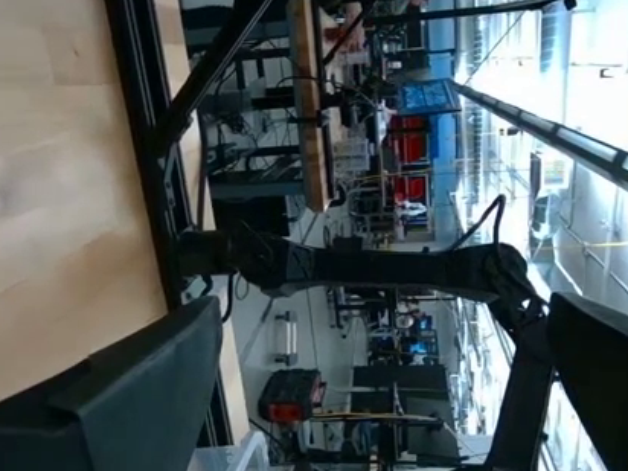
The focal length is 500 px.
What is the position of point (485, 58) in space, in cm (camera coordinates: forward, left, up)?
(477.1, -167.9, 172.8)

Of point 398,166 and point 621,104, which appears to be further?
point 398,166

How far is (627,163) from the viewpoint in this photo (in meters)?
2.724

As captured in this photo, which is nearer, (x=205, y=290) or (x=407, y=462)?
(x=205, y=290)

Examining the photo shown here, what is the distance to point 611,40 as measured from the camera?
351.0cm

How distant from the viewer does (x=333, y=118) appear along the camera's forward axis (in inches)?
75.84

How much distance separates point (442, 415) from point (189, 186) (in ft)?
12.282

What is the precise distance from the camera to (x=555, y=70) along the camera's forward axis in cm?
425.5

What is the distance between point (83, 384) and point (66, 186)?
419mm

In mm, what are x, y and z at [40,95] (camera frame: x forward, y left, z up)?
(410, 223, 114)

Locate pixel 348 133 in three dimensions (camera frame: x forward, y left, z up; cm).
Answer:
(207.3, -14.5, 42.7)

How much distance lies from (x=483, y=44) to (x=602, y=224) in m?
2.066

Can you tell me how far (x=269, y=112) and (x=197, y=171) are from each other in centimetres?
276.0

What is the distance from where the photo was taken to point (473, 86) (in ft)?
16.193

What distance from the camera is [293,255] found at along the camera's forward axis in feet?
1.871

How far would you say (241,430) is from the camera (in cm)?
83.6

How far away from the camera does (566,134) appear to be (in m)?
3.559

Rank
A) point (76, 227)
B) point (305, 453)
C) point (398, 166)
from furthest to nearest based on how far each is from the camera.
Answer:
point (398, 166)
point (305, 453)
point (76, 227)

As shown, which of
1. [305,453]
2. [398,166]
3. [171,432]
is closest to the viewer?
[171,432]

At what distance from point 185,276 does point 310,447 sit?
382.5cm

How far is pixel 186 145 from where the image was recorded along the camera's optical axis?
673 mm

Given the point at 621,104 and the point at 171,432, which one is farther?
the point at 621,104

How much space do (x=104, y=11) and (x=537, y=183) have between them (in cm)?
472.5
